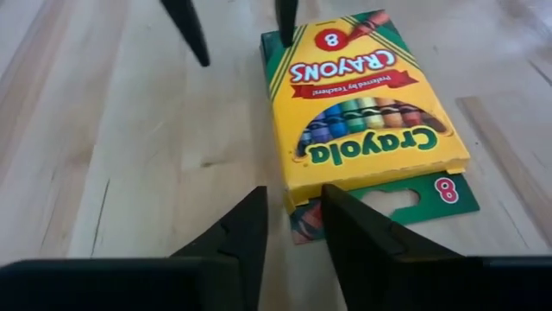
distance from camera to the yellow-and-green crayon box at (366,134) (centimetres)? roughly 10.1 cm
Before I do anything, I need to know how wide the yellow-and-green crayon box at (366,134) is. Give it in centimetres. roughly 6.1 cm
